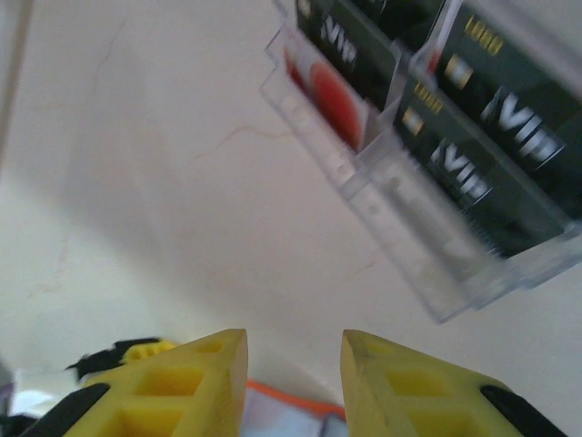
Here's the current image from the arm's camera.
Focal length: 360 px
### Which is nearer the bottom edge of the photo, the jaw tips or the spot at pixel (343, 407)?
The spot at pixel (343, 407).

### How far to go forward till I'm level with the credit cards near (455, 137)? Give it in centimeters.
~7.9 centimeters.

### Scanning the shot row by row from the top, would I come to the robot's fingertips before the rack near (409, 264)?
No.

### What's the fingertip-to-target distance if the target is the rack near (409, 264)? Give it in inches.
~6.4 inches.

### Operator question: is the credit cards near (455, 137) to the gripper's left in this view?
No.

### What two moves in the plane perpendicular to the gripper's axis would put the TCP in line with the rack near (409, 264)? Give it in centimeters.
Right by 7.7 centimeters; down by 6.1 centimeters.

